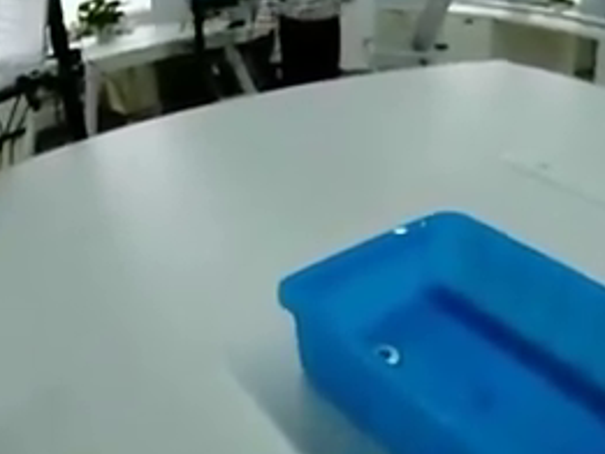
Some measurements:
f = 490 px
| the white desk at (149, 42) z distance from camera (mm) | 1890 |
